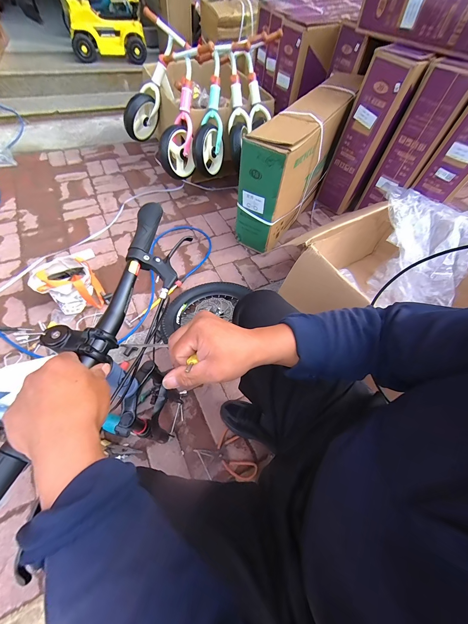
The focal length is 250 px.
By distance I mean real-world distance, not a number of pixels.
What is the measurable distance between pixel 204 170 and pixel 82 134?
4.047 ft

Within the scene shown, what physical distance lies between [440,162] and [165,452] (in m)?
1.590

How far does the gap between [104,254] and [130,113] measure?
2.937 feet

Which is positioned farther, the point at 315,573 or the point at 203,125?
the point at 203,125

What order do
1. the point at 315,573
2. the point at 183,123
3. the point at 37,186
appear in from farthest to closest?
1. the point at 37,186
2. the point at 183,123
3. the point at 315,573

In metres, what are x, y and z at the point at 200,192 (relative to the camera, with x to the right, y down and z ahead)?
(-0.209, -0.750, 1.553)

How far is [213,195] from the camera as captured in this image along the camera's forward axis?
1511 millimetres

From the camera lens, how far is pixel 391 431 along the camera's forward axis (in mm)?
276

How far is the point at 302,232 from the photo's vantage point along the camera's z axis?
1.373 m

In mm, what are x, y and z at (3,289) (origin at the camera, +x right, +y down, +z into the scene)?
(-1004, -98, 1082)

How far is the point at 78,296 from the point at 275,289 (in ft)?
2.770

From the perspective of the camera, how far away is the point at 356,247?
1.189m

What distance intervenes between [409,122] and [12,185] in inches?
83.23

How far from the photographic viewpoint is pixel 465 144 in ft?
3.256

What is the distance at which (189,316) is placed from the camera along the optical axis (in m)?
1.006

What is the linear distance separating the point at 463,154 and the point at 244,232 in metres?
0.947

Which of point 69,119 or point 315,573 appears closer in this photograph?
point 315,573

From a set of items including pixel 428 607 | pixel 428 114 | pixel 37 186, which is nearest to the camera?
pixel 428 607

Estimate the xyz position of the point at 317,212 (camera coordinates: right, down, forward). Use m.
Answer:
(0.504, -0.598, 1.490)

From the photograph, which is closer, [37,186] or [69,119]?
[37,186]

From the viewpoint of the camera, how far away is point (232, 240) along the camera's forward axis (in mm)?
1313

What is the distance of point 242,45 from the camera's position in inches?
44.19

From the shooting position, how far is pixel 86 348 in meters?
0.330
